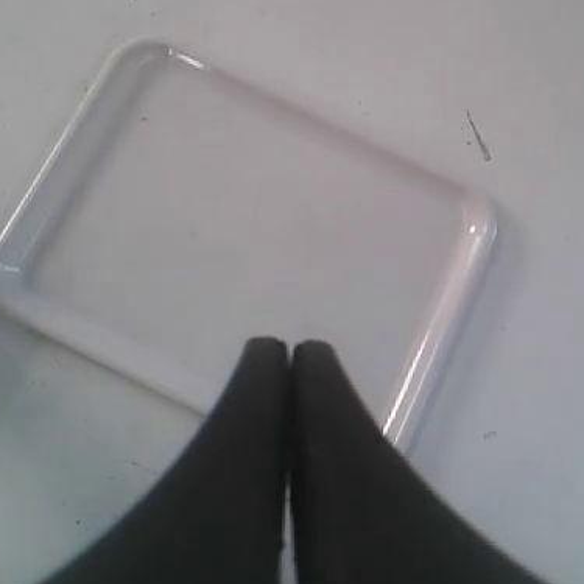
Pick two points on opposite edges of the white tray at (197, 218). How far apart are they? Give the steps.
Real span ≈ 27.4 cm
Edges: (46, 162), (446, 354)
Apparent span = √((446 − 46)² + (354 − 162)²) = 444 px
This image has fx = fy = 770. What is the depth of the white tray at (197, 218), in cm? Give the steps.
Distance from the camera = focal length × real span / apparent span = 770 × 27.4 / 444 = 47.5 cm
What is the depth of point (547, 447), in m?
0.44
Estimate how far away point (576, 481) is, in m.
0.44
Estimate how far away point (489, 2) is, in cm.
52.2
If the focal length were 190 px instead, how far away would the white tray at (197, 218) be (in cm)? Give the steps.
Distance from the camera = focal length × real span / apparent span = 190 × 27.4 / 444 = 11.7 cm
